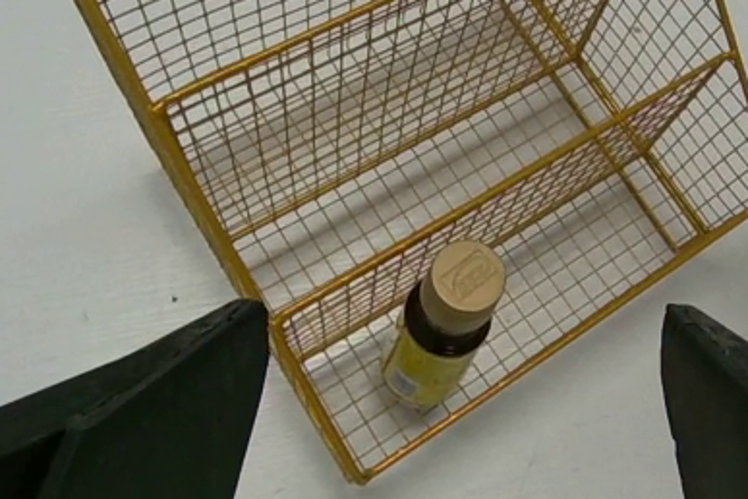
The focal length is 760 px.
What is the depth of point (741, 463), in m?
0.10
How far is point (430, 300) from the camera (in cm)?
27.9
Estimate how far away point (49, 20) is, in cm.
46.8
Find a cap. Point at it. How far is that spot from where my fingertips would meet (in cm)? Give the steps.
Where the fingertips would meet: at (460, 317), depth ≈ 14.9 cm
Cap: at (460, 291), depth ≈ 27.1 cm
Forward = object depth − fingertip depth = 27.1 − 14.9 = 12.2 cm
Right of the fingertips ≈ -0.4 cm
Down from the fingertips ≈ 0.4 cm
Distance = √(forward² + right² + down²) = √(12.2² + (-0.4)² + 0.4²) = 12.2 cm
